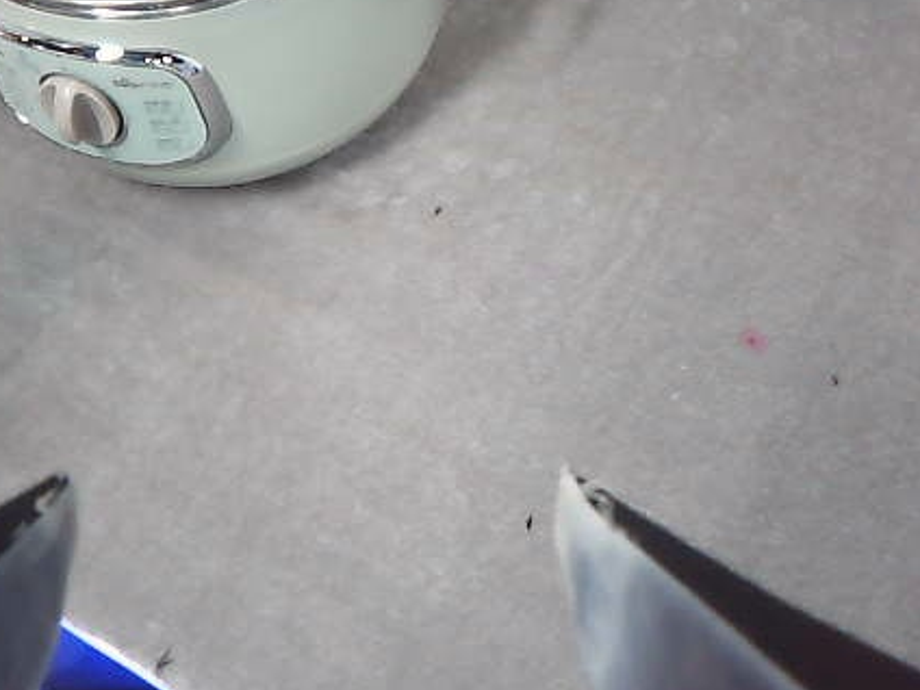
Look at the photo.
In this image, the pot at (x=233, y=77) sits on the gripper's left.
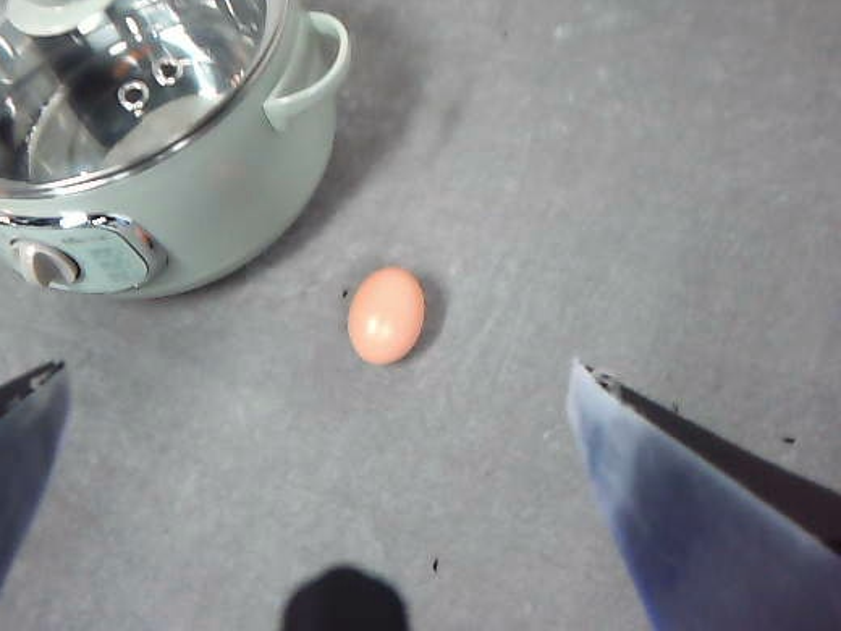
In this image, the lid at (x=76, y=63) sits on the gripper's left.
